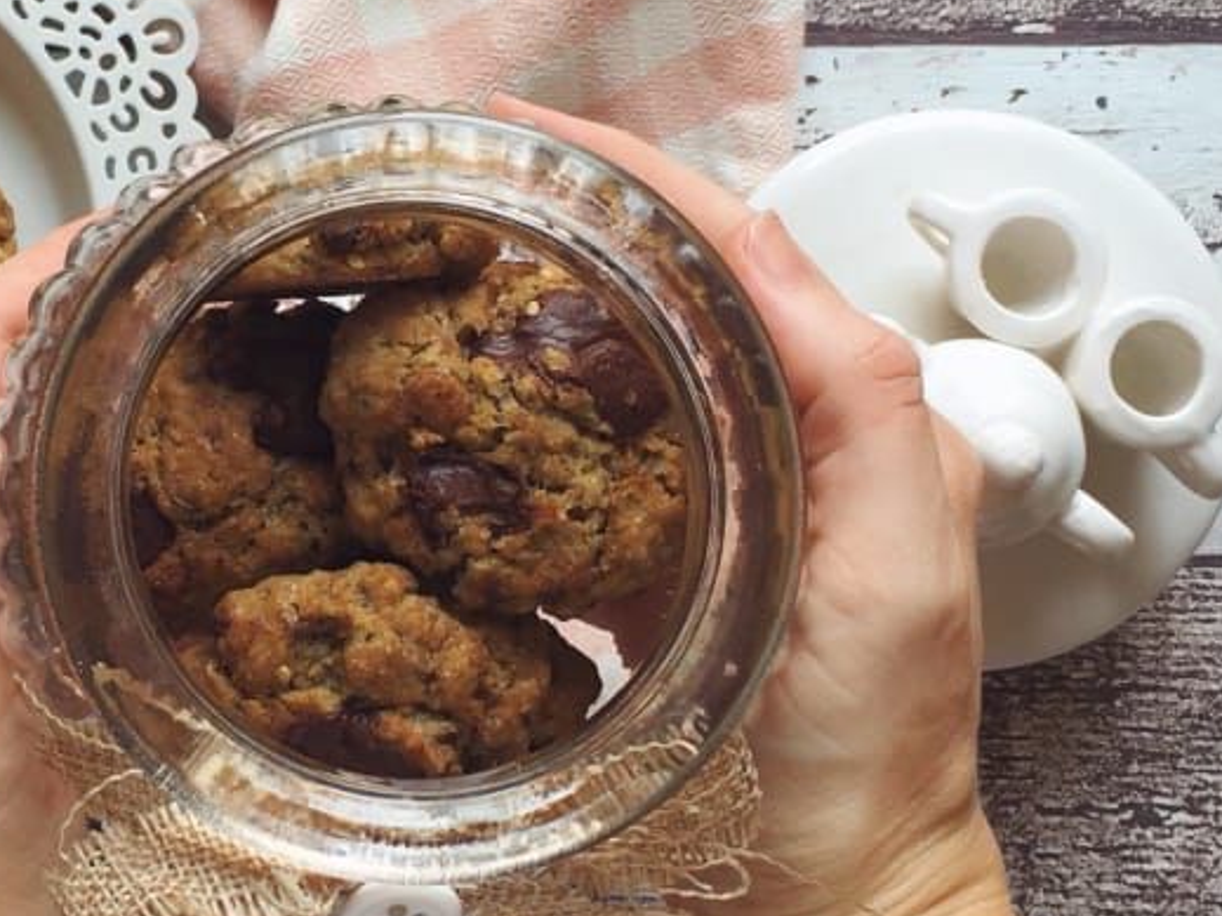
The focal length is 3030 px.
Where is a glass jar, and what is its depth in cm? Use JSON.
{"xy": [102, 571], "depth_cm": 48.3}
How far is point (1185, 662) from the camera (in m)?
0.697
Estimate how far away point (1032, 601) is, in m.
0.661
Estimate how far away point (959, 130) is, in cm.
66.3
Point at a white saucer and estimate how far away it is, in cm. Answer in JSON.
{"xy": [917, 300], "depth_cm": 65.3}
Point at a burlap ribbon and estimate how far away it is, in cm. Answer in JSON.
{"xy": [253, 905], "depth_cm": 50.5}
